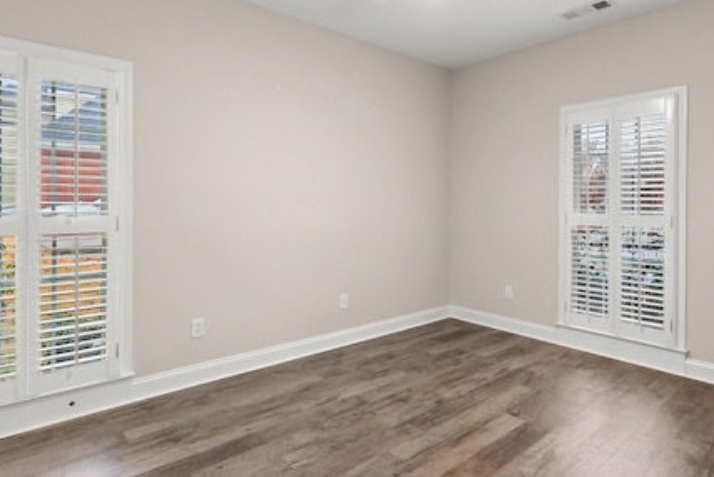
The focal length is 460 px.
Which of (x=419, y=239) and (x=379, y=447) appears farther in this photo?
(x=419, y=239)

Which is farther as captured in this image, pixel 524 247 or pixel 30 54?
pixel 524 247

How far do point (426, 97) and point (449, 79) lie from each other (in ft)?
1.50

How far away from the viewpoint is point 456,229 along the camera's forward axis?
16.2 feet

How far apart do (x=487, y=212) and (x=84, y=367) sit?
349 cm

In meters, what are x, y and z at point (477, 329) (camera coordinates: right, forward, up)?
(1.21, 4.50, -0.88)

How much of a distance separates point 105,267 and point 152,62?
132cm

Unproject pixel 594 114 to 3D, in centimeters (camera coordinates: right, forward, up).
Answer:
(200, 358, 104)

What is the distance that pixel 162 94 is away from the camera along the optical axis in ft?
10.1

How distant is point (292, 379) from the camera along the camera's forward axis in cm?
339

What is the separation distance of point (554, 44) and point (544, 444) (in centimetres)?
326

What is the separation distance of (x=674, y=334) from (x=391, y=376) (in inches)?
82.4

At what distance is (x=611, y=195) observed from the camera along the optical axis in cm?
350

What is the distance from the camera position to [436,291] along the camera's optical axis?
4925 mm

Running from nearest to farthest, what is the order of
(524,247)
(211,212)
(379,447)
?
(379,447), (211,212), (524,247)

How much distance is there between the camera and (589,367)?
11.1 feet

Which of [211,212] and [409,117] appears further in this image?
[409,117]

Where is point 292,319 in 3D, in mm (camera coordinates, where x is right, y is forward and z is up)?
(-485, 3822, -628)

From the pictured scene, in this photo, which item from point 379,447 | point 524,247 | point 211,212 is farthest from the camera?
point 524,247

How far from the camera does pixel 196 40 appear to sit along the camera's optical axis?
317 centimetres

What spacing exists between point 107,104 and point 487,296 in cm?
362

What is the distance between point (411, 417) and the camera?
2.74m

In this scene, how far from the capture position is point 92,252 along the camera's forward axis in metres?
2.90
